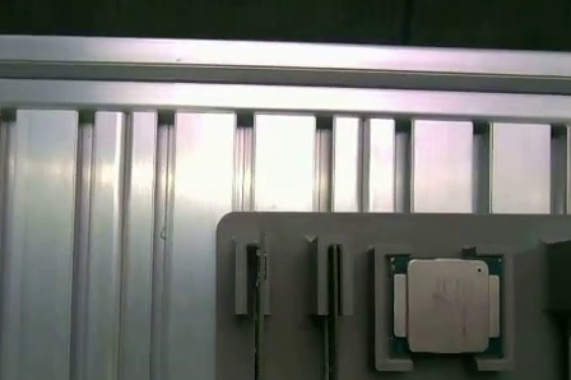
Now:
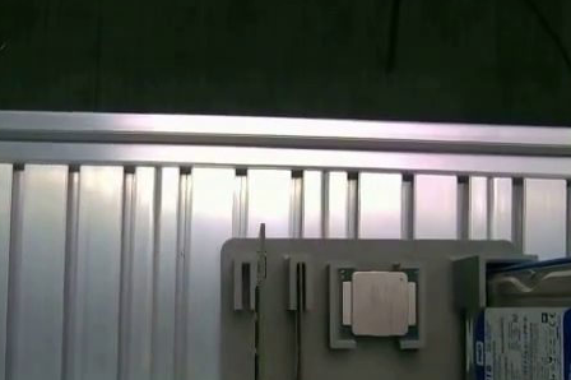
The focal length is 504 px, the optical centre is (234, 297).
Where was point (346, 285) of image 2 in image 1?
[398, 278]
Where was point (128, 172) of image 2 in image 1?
[84, 120]
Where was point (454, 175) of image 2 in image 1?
[546, 124]
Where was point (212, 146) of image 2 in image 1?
[204, 82]
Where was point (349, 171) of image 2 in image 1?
[398, 118]
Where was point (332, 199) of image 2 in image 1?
[373, 157]
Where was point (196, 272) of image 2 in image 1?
[182, 259]
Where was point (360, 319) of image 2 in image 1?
[418, 328]
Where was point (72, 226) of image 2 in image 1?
[4, 195]
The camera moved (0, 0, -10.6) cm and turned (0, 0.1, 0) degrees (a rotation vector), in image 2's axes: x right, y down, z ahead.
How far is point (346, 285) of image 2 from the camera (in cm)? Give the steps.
In image 1: (398, 278)
Lens distortion: small
Without the rotation = (398, 278) rotated by (0, -0.1, 0) degrees = (397, 278)
Parallax in x = 397 - 346 = 51 px
Pixels from centre = 397 - 234 = 163 px
Depth = (focal length * move right - pixels from centre * move ahead) / parallax = (504 * 0 - 163 * (-10.6)) / 51 = (0 - (-1727.8)) / 51 = 1727.8 / 51 = 33.9 cm
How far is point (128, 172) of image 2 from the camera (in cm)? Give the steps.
In image 1: (84, 120)
Lens distortion: small
Without the rotation = (84, 120) rotated by (0, -0.1, 0) degrees = (83, 120)
Parallax in y = 120 - 172 = -52 px
Pixels from centre = 120 - 297 = -177 px
Depth = (focal length * move down - pixels from centre * move ahead) / parallax = (504 * 0 - (-177) * (-10.6)) / (-52) = (0 - 1876.2) / (-52) = -1876.2 / (-52) = 36.1 cm
